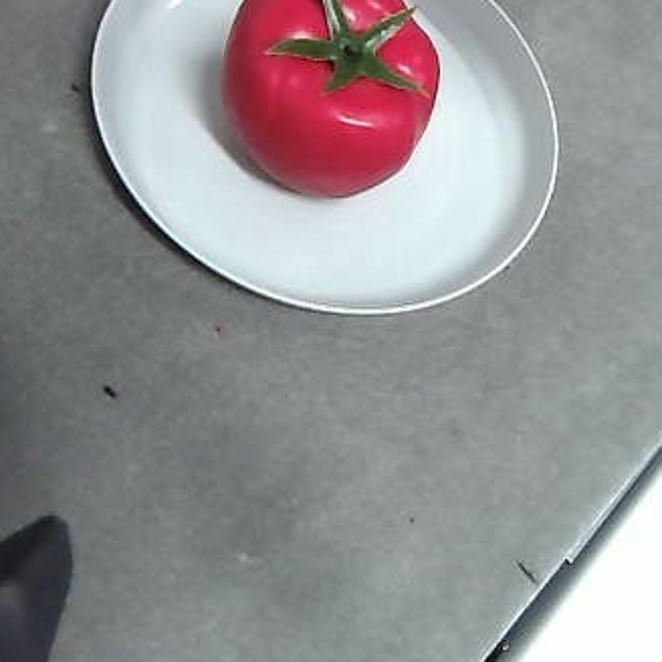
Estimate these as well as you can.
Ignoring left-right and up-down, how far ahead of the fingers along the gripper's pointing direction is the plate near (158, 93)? The approach-axis offset between the TCP and the plate near (158, 93) is 260 millimetres.
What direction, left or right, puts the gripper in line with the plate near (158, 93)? The plate near (158, 93) is positioned to the gripper's left.
